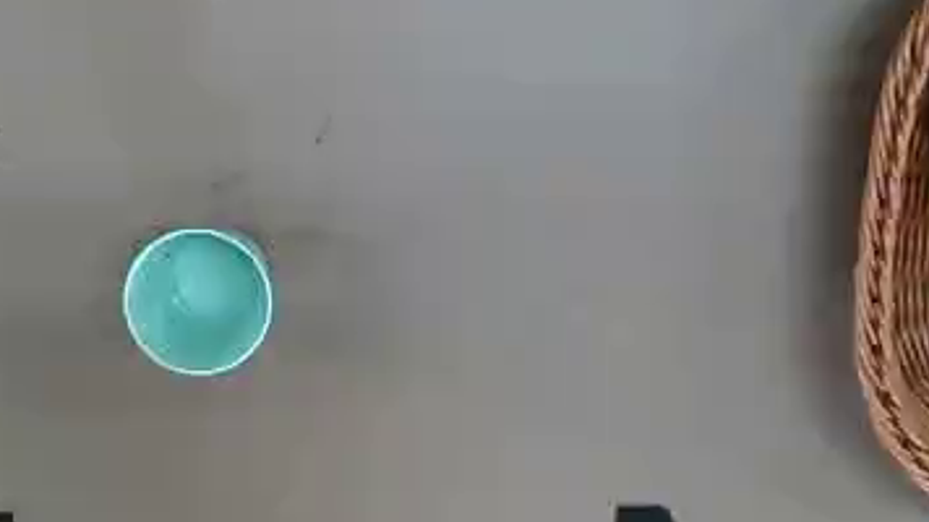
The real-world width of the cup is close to 81mm.
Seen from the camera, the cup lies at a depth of 584mm.
